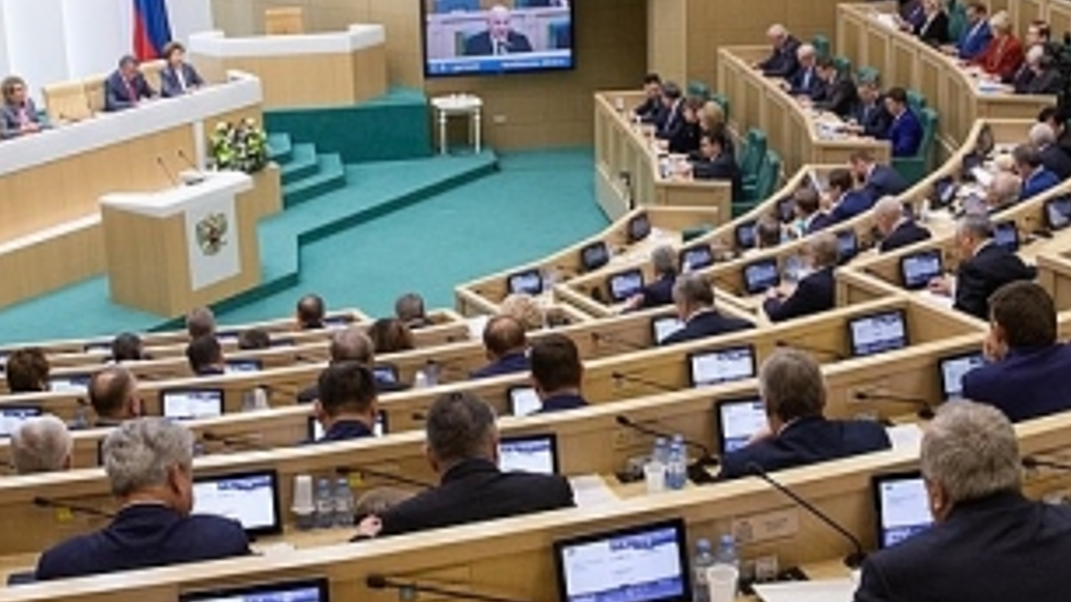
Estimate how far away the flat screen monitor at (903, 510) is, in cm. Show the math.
Edge pixels: (897, 473), (897, 544)
Physical size ≈ 18.7 cm
Size in pixels = 544 - 473 = 71 px
Focal length ≈ 1610 px
Depth = focal length × physical size / size in pixels = 1610 × 18.7 / 71 = 424.0 cm
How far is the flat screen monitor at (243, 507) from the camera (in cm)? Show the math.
Edge pixels: (194, 503), (280, 503)
Physical size ≈ 26.3 cm
Size in pixels = 280 - 194 = 86 px
Depth = focal length × physical size / size in pixels = 1610 × 26.3 / 86 = 492.4 cm
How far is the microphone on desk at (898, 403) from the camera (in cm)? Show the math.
Edge pixels: (848, 393), (938, 405)
Physical size ≈ 31.9 cm
Size in pixels = √((938 - 848)² + (405 - 393)²) = 91 px
Depth = focal length × physical size / size in pixels = 1610 × 31.9 / 91 = 564.4 cm
